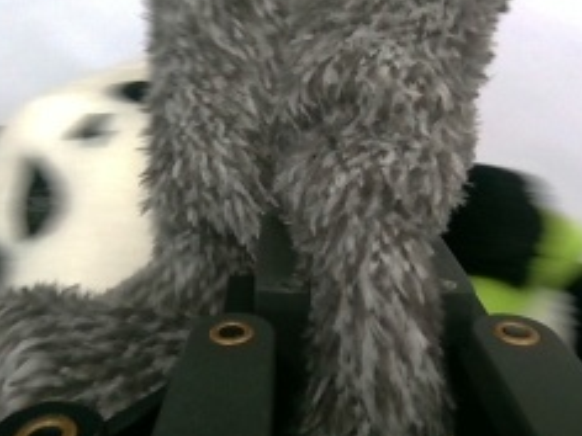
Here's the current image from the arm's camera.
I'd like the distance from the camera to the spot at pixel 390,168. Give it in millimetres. 79 millimetres or so.
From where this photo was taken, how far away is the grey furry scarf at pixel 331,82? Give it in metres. Somewhere near 0.084 metres.
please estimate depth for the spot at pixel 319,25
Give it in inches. Approximately 3.5 inches.
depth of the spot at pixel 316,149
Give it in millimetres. Approximately 86 millimetres.
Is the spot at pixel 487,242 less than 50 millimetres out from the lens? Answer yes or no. No
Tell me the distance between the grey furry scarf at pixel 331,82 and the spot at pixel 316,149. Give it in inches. About 0.4 inches, straight-line.
